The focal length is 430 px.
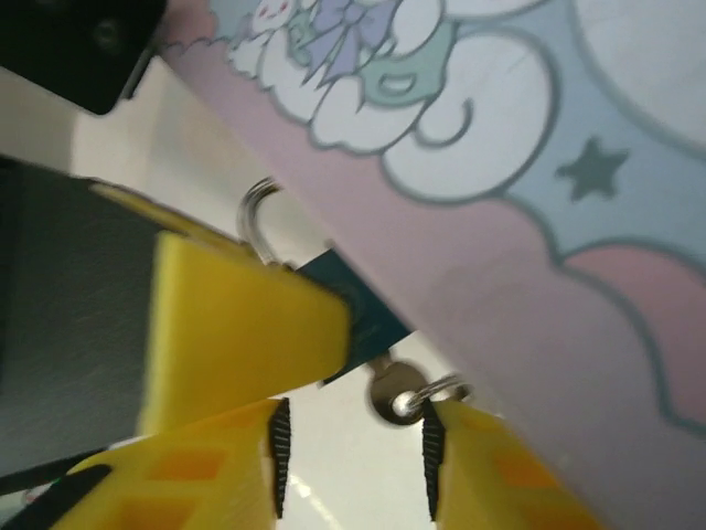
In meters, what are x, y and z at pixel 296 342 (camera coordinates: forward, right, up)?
(0.082, -0.010, -0.015)

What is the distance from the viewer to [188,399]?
73mm

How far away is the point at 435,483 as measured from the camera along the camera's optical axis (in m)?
0.089

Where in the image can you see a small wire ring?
[444,385]

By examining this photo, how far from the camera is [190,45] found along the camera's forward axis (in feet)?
0.376

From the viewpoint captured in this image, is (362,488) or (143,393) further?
(362,488)

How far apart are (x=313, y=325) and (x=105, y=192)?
4.8 cm

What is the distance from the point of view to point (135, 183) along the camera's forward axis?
0.392 meters

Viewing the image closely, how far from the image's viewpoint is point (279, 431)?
0.089 meters

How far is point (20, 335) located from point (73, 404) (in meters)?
0.016

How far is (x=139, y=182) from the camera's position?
38.6cm

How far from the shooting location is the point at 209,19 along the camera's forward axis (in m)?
0.112

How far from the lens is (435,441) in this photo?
0.086 metres

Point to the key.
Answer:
(387, 395)

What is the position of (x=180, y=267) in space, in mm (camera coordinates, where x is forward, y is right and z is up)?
(72, -28, -1)

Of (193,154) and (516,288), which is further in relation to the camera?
(193,154)

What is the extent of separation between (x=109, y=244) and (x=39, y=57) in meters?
0.059

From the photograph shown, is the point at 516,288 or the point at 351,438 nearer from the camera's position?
the point at 516,288

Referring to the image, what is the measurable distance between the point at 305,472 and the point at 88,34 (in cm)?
19.6
